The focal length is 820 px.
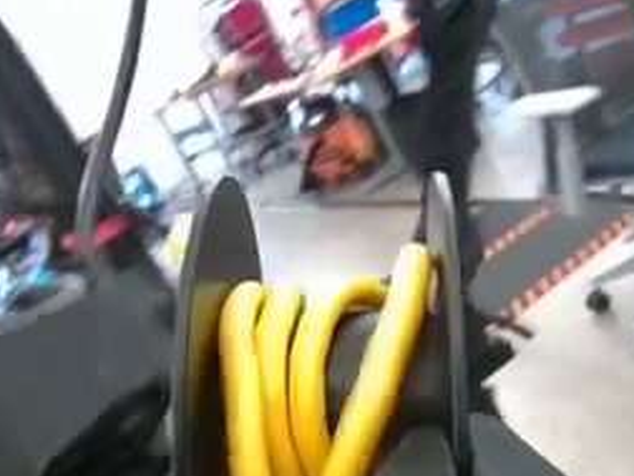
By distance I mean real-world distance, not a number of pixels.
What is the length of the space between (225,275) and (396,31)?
16.046 ft

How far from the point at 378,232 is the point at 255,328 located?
12.952 feet

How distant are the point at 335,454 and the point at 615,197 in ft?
6.740

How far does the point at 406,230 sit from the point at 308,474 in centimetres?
381.4

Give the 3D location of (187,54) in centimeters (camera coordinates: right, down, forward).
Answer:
(-83.7, -119.6, 558.8)

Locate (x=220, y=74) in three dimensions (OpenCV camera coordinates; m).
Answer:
(-0.621, -1.063, 5.555)

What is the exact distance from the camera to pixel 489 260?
9.992 feet

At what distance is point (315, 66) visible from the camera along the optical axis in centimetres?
518.9

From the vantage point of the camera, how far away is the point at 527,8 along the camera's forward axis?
2.171 meters

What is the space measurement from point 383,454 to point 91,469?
0.131 m

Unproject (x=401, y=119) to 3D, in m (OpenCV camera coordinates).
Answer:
(0.516, -0.701, 4.955)

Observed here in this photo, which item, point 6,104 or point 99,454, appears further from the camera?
point 6,104

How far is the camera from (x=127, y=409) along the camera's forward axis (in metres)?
0.204

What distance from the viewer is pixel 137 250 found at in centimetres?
67.3

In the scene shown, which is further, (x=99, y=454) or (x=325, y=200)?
(x=325, y=200)

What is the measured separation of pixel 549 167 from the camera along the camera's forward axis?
2.024 metres

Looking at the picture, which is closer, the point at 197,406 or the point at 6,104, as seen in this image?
the point at 197,406

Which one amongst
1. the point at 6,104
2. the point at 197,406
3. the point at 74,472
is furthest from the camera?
the point at 6,104

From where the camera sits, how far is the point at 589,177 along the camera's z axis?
6.585 feet

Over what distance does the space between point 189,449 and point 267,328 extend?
0.020 metres

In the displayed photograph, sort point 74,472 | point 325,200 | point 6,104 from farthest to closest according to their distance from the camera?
1. point 325,200
2. point 6,104
3. point 74,472

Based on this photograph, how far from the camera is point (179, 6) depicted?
5.524m

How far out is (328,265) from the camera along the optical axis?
396.7 centimetres
